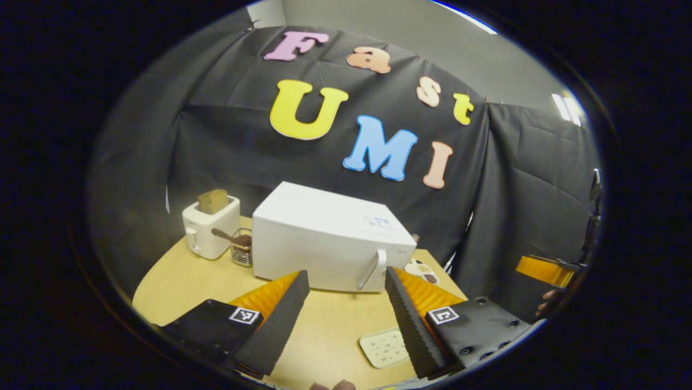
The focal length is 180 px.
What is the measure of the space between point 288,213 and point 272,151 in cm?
47.2

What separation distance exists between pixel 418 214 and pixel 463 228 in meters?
0.460

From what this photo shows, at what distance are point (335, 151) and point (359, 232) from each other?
53.8cm

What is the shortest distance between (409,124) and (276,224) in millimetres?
863

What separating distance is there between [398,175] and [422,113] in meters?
0.437

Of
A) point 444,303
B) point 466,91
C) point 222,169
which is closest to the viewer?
point 444,303

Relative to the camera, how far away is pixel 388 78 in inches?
27.12

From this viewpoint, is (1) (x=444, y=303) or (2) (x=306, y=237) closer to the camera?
(1) (x=444, y=303)

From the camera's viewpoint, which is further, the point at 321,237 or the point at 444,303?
the point at 321,237

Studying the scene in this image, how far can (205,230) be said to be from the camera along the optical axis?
1.204 feet

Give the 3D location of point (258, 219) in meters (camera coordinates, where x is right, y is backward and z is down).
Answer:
(-0.197, -0.349, 0.050)

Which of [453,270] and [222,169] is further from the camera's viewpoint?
[453,270]

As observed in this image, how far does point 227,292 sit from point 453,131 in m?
1.408

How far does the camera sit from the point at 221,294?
0.314 metres

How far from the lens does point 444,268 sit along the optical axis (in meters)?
1.109

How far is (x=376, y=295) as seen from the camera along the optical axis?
513 mm

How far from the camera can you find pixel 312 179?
2.681 feet

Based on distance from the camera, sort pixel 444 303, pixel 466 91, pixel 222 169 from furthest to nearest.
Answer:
1. pixel 466 91
2. pixel 222 169
3. pixel 444 303

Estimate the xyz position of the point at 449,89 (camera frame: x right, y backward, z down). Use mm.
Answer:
(651, -745, -803)

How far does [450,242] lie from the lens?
1.096m

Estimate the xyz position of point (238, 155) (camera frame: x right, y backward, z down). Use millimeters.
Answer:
(-500, -661, -227)

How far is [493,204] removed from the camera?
820 millimetres

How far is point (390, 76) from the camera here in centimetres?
68.6
